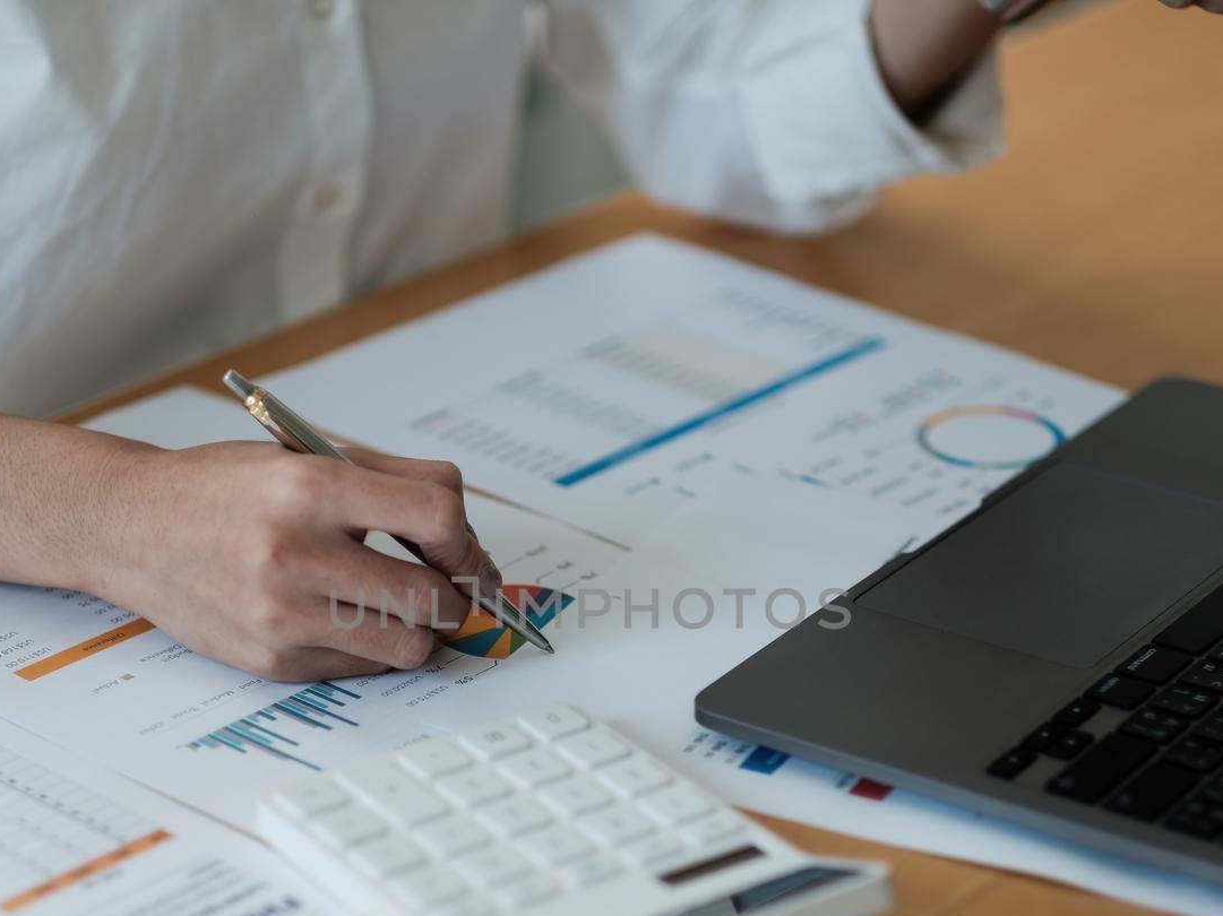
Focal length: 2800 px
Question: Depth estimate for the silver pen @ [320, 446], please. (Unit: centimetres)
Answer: ~85.0 cm

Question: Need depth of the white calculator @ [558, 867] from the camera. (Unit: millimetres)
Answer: ~728 mm

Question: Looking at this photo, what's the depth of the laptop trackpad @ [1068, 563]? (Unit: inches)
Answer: ~34.1 in

